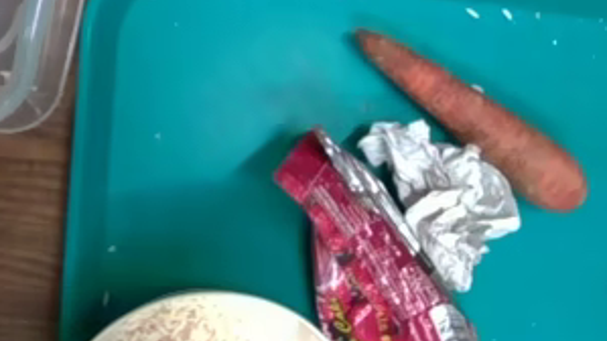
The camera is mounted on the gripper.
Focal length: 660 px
[request] Which is it in the photo: is the orange carrot stick at pixel (543, 171) to the left or to the right of the red wrapper at pixel (394, 323)?
[reply] Right.
[request] Does the orange carrot stick at pixel (543, 171) measure narrower than 0.37in? Reply YES or NO.
[reply] NO.
[request] In the image, to move the orange carrot stick at pixel (543, 171) to the red wrapper at pixel (394, 323), is the direction down or up?
[reply] Down.
